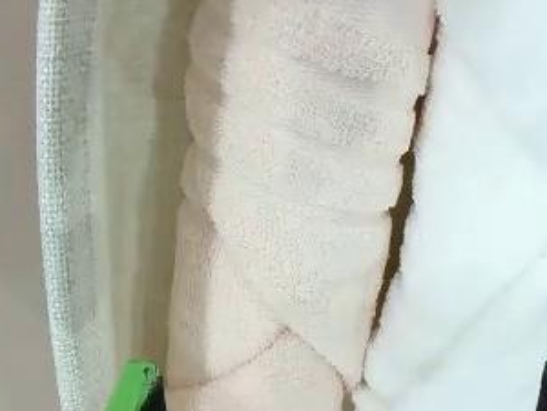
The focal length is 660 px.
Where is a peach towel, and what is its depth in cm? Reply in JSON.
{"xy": [310, 30], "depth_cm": 17.9}
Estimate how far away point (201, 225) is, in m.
0.20
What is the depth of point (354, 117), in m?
0.19
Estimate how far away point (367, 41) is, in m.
0.18
